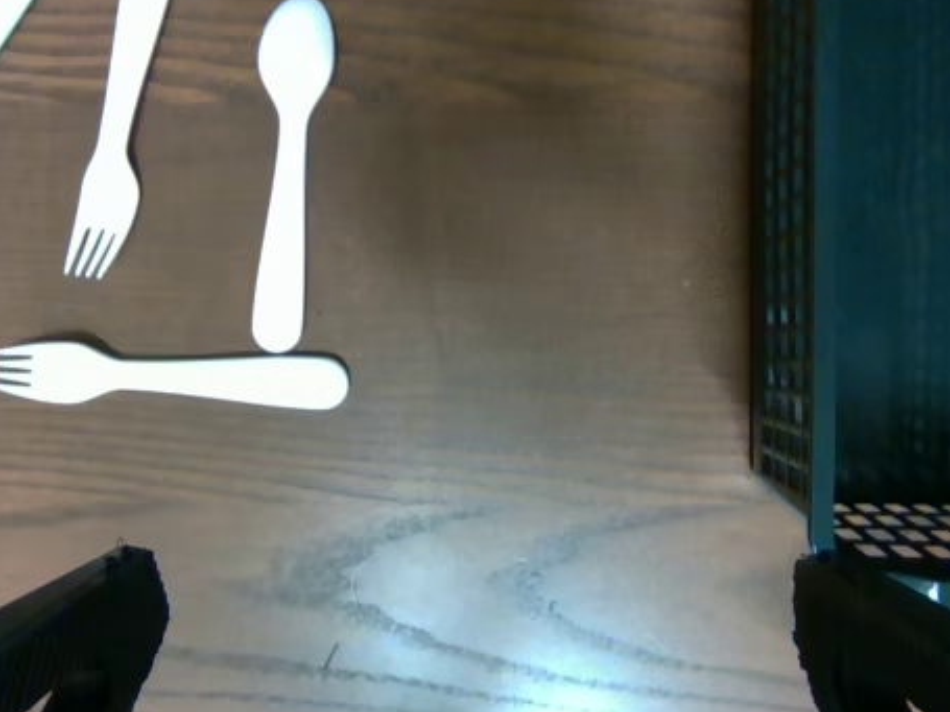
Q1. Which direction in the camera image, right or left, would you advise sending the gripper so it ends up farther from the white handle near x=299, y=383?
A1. right

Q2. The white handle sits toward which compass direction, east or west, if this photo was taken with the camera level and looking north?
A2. west

